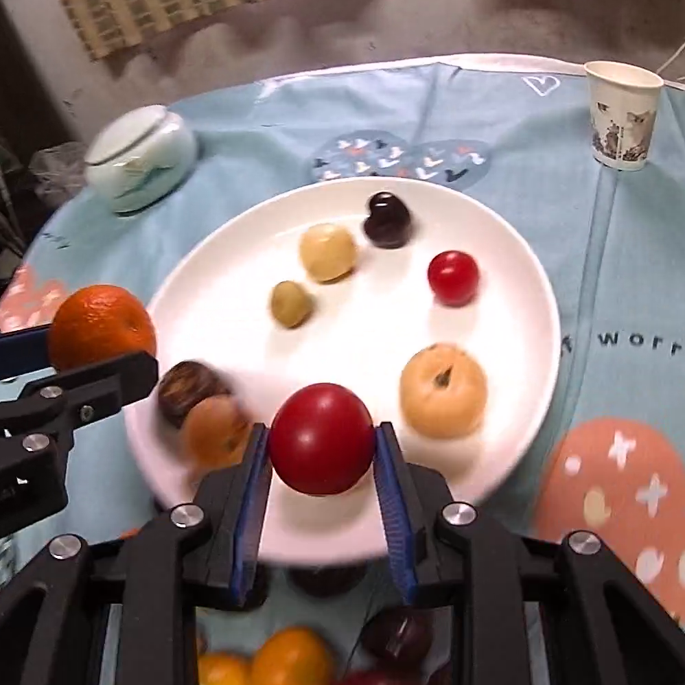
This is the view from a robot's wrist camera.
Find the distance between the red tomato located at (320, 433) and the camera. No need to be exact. 4 inches
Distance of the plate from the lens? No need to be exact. 10 inches
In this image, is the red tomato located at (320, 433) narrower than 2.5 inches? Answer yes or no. yes
